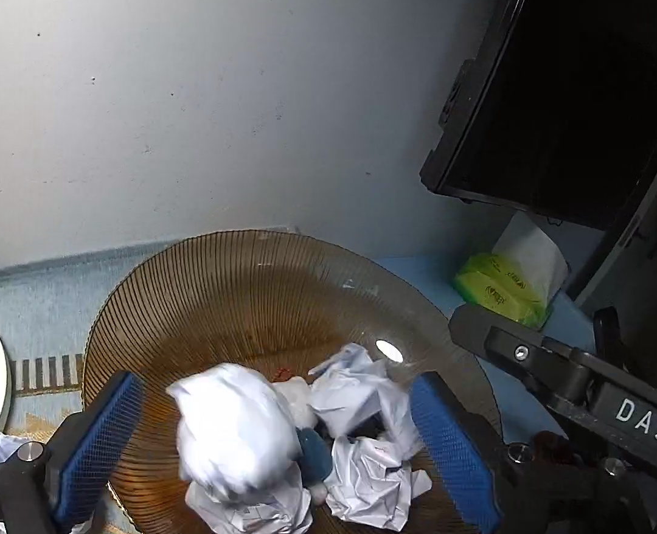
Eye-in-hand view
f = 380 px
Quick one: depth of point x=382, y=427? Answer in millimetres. Approximately 215 mm.
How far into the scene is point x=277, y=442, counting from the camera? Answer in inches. It's roughly 5.9 in from the lens.
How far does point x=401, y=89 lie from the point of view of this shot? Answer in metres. Point x=401, y=89 sits about 0.319 m away.
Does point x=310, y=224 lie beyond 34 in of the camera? no
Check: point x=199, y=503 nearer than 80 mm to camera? no
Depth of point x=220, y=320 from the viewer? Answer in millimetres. 273 mm or so.
